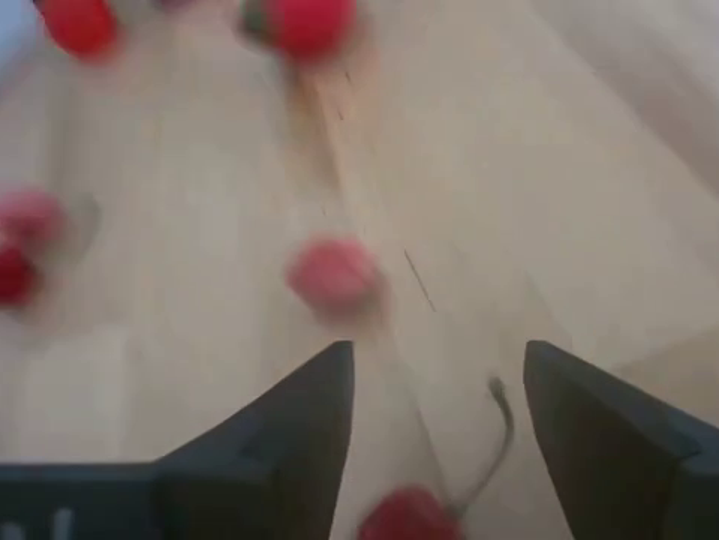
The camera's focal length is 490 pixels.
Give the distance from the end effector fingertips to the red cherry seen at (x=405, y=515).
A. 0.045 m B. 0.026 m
A

